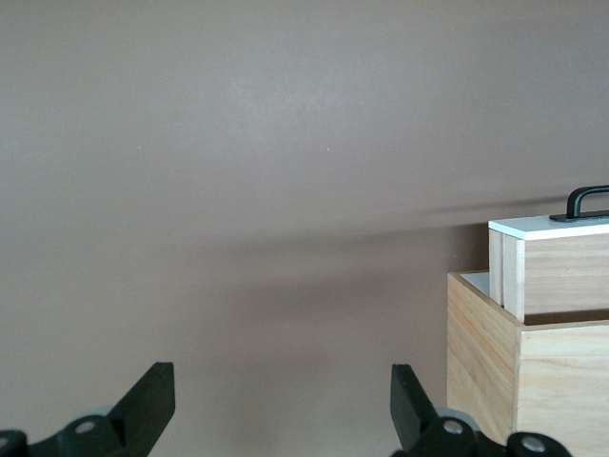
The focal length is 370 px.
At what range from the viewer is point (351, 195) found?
0.551 m

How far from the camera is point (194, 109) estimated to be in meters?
0.522

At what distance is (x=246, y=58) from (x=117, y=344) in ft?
1.612

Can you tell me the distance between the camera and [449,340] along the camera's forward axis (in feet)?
1.913

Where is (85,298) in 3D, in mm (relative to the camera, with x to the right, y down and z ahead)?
(-356, 105, 586)

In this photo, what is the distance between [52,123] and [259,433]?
593 mm

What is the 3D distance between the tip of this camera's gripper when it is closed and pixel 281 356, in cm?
46.9

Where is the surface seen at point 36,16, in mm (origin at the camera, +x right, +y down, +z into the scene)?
(-363, -290, 493)

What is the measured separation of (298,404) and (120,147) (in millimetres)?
499

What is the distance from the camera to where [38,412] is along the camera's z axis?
2.069 ft

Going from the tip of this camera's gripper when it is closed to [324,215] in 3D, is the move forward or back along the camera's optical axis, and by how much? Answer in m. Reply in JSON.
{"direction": "forward", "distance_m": 0.394}

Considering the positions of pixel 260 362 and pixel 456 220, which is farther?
pixel 260 362

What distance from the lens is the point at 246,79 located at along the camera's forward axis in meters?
0.513

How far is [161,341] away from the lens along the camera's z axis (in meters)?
0.602

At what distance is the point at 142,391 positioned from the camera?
0.125m

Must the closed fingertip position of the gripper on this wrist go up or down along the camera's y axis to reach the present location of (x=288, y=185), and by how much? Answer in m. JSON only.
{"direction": "up", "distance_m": 0.132}

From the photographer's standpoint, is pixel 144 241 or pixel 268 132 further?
pixel 144 241

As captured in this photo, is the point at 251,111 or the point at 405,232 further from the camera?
the point at 405,232

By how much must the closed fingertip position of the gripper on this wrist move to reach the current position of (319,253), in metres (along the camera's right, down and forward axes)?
(0.029, -0.030, 0.408)

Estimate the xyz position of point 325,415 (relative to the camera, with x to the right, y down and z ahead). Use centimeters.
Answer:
(3.2, 31.6, 63.4)

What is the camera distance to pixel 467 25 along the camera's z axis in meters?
0.499

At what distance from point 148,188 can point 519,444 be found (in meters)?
0.550

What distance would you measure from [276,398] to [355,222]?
330 millimetres

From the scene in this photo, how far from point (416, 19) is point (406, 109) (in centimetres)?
11.8

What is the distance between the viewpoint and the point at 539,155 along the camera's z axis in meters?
0.540
